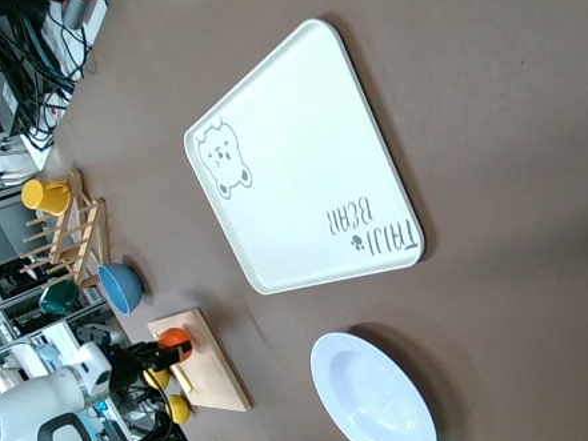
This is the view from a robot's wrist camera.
Measured side to side, is the blue bowl larger than 23 centimetres?
A) No B) Yes
A) No
Which has more distance from the camera: the blue bowl or the plate at <368, 395>?
A) the blue bowl B) the plate
A) the blue bowl
Looking at this photo, what's the depth of the cream bear tray?
A) 98.0 centimetres B) 62.3 centimetres
B) 62.3 centimetres
